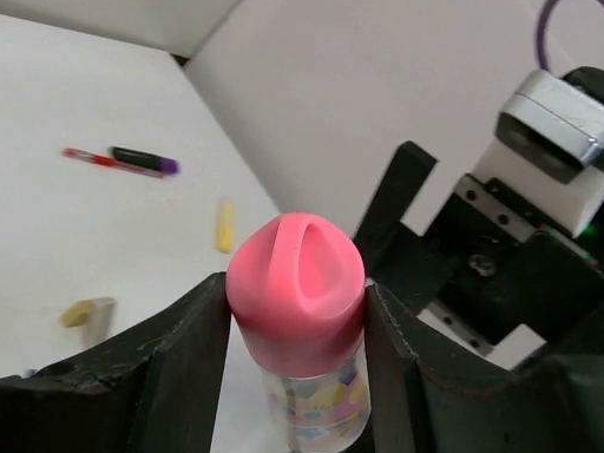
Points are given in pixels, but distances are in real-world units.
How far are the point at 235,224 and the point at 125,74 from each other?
309mm

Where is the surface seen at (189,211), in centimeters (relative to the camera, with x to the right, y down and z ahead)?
(-16.8, -2.2, 69.8)

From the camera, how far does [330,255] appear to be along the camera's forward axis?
5.27 inches

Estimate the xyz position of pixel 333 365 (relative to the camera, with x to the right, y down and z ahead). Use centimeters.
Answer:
(1.0, 4.3, 14.4)

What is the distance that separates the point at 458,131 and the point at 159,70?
0.557 m

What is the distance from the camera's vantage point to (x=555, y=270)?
216 mm

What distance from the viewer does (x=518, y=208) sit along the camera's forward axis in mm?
230

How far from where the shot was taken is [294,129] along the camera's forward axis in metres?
0.931

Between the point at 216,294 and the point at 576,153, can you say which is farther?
the point at 576,153

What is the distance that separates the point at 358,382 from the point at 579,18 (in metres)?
0.749

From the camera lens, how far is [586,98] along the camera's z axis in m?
0.182

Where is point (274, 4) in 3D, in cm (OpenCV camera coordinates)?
(-5.3, -42.8, 89.9)

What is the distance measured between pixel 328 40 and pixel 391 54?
124 mm

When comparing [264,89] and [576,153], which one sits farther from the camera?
[264,89]

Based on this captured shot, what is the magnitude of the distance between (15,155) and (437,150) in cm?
63.6

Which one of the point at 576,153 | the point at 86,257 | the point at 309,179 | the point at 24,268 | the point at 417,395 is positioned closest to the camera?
the point at 417,395

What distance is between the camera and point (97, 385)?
2.43 inches

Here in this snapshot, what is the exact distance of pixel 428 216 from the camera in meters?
0.847

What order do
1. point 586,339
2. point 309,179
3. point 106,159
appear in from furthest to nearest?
point 309,179
point 106,159
point 586,339

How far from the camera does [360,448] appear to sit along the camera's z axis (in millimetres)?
634

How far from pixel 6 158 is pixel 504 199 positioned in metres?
0.510

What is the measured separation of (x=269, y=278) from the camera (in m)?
0.123

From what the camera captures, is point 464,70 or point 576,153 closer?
point 576,153
